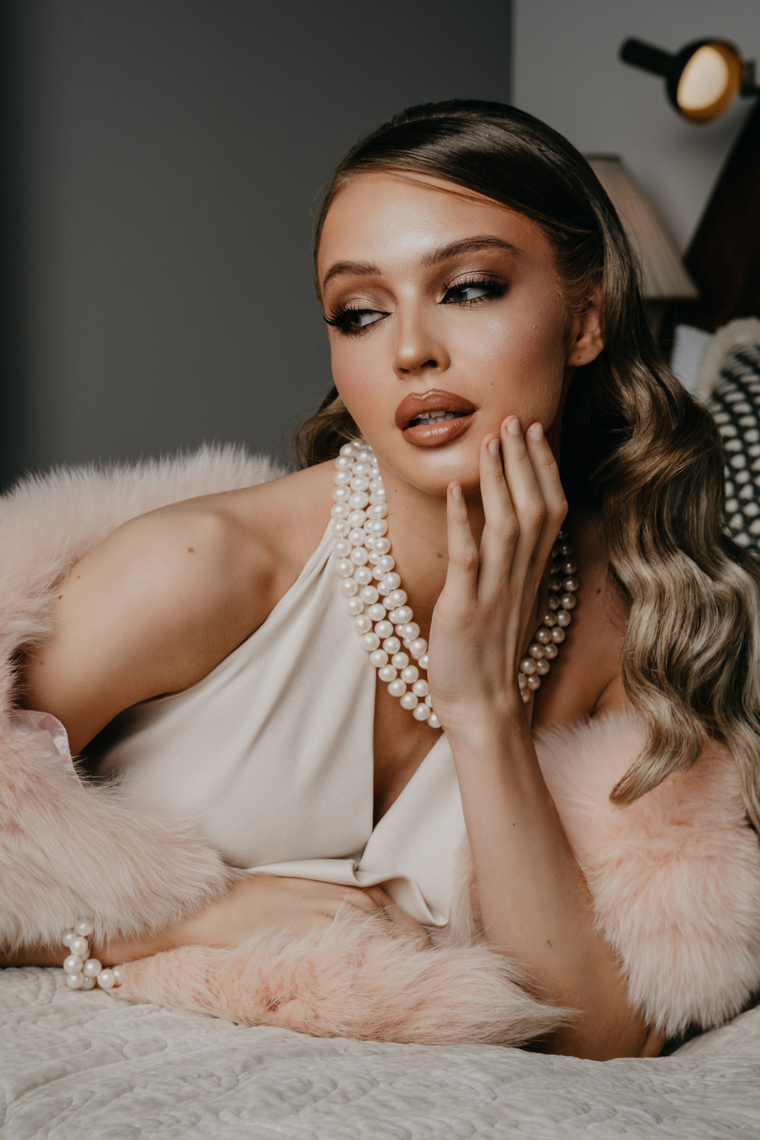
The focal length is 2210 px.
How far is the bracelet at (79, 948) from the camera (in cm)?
122.0
